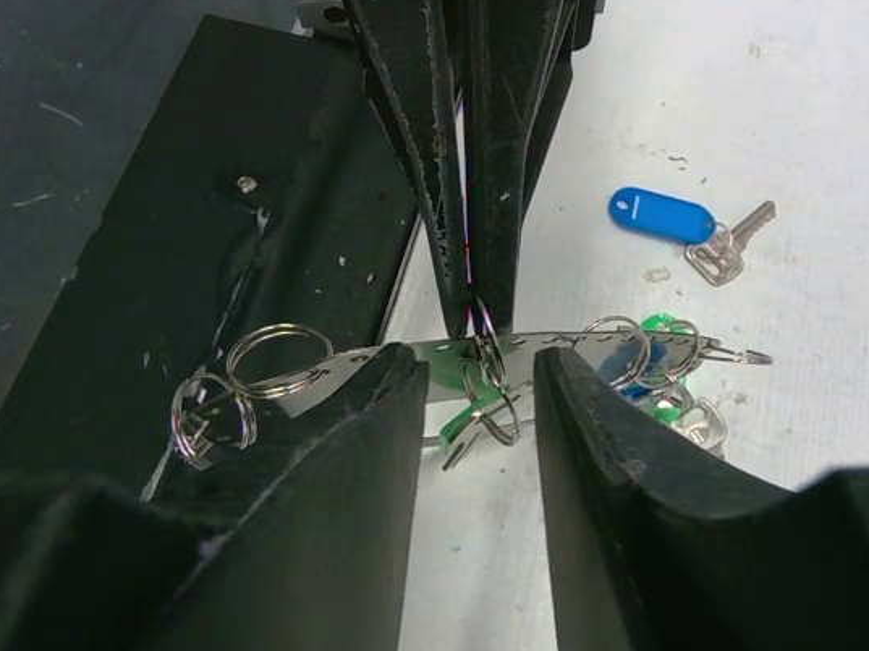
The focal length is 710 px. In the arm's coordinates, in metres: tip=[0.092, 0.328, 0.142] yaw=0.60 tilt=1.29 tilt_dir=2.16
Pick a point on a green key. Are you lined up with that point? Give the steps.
Green key: pixel (457, 426)
Where the gripper would land, going straight down: (476, 377)
Error right in the picture ≈ -0.004 m
Error up in the picture ≈ 0.016 m (measured parallel to the ground, though from here the point appears below the landing spot)
Picture right, in the arm's axes = (cos(yaw), sin(yaw)) = (cos(0.60), sin(0.60)) = (0.825, 0.565)
Picture up, in the arm's axes = (-sin(yaw), cos(yaw)) = (-0.565, 0.825)
Move = error right × picture right + error up × picture up = -0.004 × (0.825, 0.565) + 0.016 × (-0.565, 0.825) = (-0.012, 0.011) m
New position = tip + move = (0.092, 0.328) + (-0.012, 0.011) = (0.080, 0.339) m
Length of the move = √((-0.012)² + 0.011²) = 0.016 m
Lined up (within 0.02 m)? 0.016 < 0.02, so yes
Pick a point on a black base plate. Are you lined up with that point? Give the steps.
Black base plate: pixel (217, 212)
Where the gripper would land, going straight down: (476, 377)
Error right in the picture ≈ -0.112 m
Error up in the picture ≈ 0.108 m
Picture right, in the arm's axes = (cos(yaw), sin(yaw)) = (cos(0.60), sin(0.60)) = (0.825, 0.565)
Picture up, in the arm's axes = (-sin(yaw), cos(yaw)) = (-0.565, 0.825)
Move = error right × picture right + error up × picture up = -0.112 × (0.825, 0.565) + 0.108 × (-0.565, 0.825) = (-0.153, 0.026) m
New position = tip + move = (0.092, 0.328) + (-0.153, 0.026) = (-0.061, 0.354) m
Length of the move = √((-0.153)² + 0.026²) = 0.155 m
Lined up (within 0.02 m)? 0.155 ≥ 0.02, so no
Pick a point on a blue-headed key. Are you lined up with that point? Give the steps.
Blue-headed key: pixel (665, 212)
Where the gripper would land, going straight down: (476, 377)
Error right in the picture ≈ 0.090 m
Error up in the picture ≈ 0.113 m
Picture right, in the arm's axes = (cos(yaw), sin(yaw)) = (cos(0.60), sin(0.60)) = (0.825, 0.565)
Picture up, in the arm's axes = (-sin(yaw), cos(yaw)) = (-0.565, 0.825)
Move = error right × picture right + error up × picture up = 0.090 × (0.825, 0.565) + 0.113 × (-0.565, 0.825) = (0.010, 0.144) m
New position = tip + move = (0.092, 0.328) + (0.010, 0.144) = (0.102, 0.472) m
Length of the move = √(0.010² + 0.144²) = 0.144 m
Lined up (within 0.02 m)? 0.144 ≥ 0.02, so no
